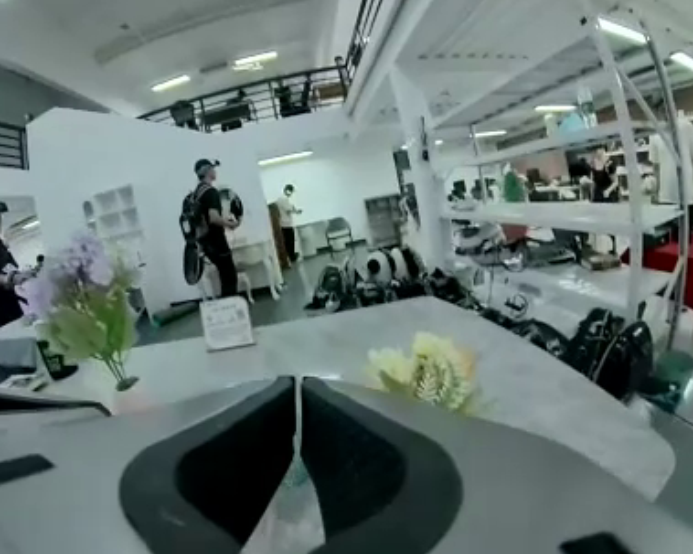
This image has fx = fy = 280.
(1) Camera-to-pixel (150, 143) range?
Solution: 2.87 m
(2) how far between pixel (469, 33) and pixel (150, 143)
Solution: 4.19 m
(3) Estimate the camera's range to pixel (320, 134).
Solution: 4.74 m
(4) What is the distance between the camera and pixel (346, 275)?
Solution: 2.94 m
